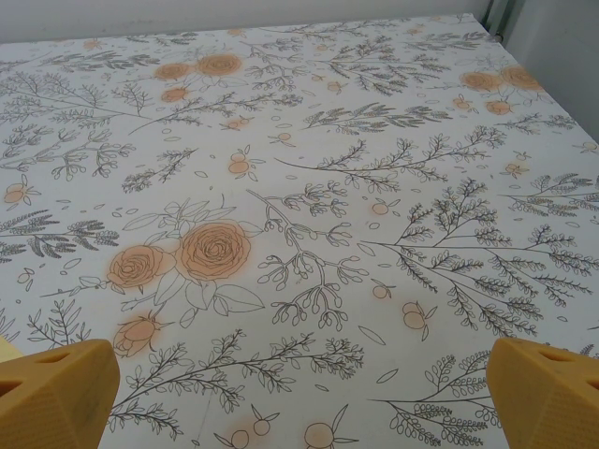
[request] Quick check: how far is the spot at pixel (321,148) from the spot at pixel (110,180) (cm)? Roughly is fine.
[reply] That's roughly 14cm.
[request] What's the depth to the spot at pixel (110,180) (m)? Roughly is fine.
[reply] Around 0.23m.
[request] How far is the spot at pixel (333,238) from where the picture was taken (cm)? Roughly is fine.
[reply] 20cm.
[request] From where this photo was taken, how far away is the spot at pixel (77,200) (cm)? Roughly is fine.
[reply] Its depth is about 22cm.
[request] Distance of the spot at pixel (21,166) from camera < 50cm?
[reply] yes
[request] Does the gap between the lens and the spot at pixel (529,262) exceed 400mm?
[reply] no
